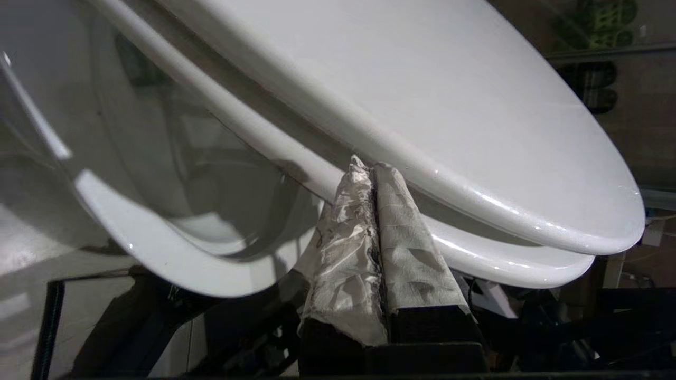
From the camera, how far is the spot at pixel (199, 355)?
60.4 cm
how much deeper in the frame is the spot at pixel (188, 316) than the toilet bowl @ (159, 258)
22.2 cm
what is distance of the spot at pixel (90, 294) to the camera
66.8 cm
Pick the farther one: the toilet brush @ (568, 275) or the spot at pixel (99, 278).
not in frame
